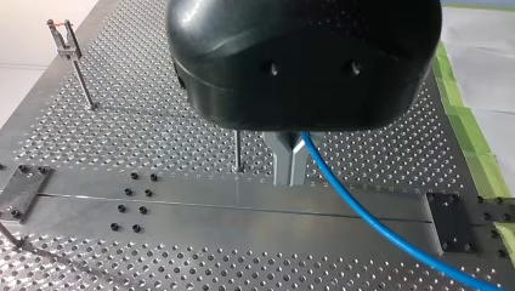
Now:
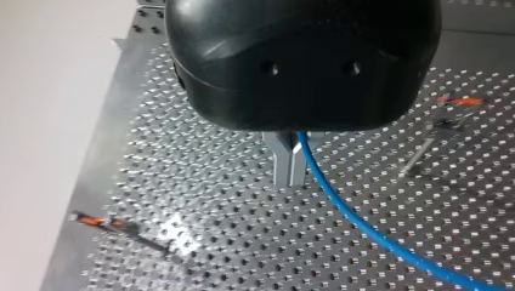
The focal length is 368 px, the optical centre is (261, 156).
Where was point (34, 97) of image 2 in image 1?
out of view
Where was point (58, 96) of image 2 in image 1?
out of view
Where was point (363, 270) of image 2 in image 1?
out of view
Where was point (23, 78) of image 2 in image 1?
out of view
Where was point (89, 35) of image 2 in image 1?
out of view
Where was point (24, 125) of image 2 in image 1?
out of view
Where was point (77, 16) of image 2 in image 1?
out of view
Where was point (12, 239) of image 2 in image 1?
out of view
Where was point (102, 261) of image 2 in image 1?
out of view
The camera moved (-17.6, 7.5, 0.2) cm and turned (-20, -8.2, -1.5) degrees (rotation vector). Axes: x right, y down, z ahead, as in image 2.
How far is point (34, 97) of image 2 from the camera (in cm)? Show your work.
In image 1: out of view, so can't triangulate
Estimated depth ≈ 138.5 cm
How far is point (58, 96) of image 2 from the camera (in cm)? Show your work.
In image 1: out of view, so can't triangulate
Estimated depth ≈ 137.8 cm
